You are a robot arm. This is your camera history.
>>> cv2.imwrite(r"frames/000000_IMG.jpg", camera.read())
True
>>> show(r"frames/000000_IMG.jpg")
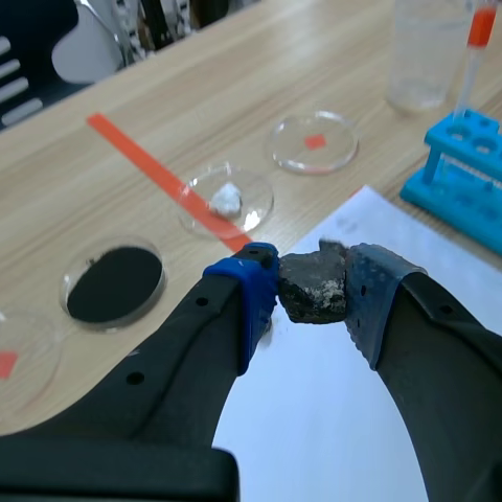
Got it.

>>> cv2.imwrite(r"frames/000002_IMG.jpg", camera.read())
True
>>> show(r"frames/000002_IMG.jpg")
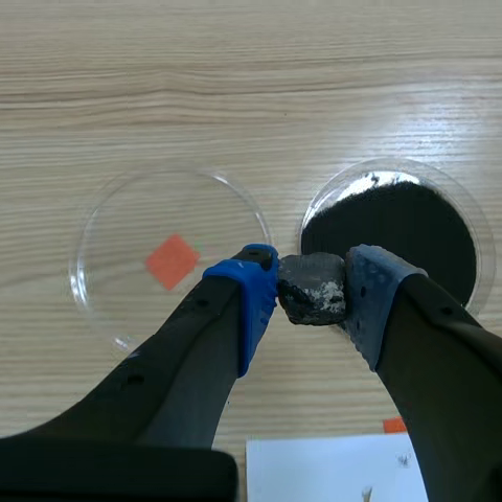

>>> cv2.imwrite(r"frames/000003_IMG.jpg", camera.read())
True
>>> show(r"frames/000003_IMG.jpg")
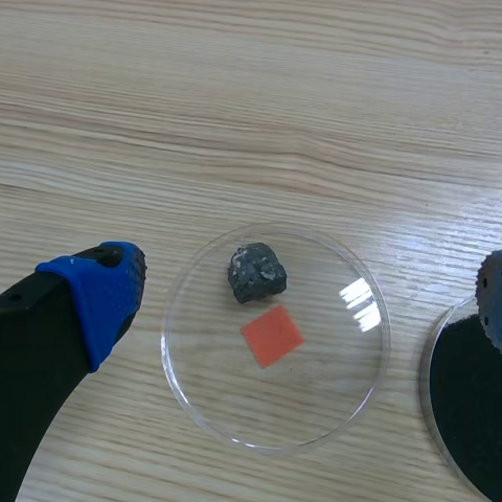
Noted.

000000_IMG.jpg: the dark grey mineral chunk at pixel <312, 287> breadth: 2.3 cm
